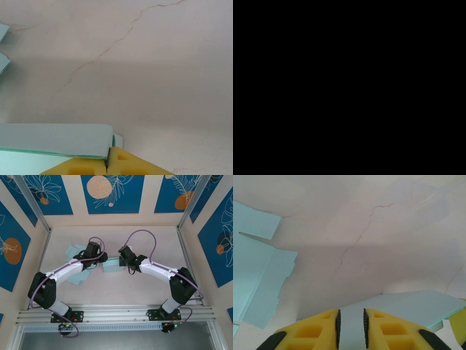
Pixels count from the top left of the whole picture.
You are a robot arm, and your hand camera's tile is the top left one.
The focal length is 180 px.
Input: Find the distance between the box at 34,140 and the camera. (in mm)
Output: Approximately 97 mm
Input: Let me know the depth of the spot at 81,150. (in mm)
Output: Approximately 82 mm
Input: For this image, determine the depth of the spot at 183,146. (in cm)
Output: Approximately 19.7 cm
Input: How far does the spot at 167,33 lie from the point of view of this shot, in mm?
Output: Approximately 238 mm
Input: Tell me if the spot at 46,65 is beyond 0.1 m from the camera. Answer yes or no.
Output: Yes
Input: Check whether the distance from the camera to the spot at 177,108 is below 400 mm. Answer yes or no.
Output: Yes
